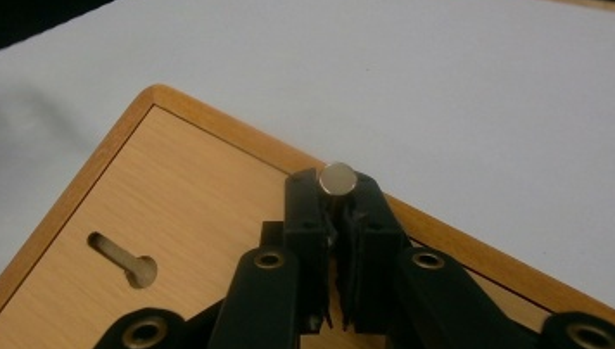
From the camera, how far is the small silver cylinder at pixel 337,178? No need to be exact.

9 cm

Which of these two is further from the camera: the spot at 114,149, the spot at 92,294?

the spot at 114,149

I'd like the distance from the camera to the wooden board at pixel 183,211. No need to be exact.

10 cm

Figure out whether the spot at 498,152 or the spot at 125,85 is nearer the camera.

the spot at 498,152

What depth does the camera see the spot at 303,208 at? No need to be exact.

8 cm

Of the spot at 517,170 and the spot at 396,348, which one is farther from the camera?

the spot at 517,170

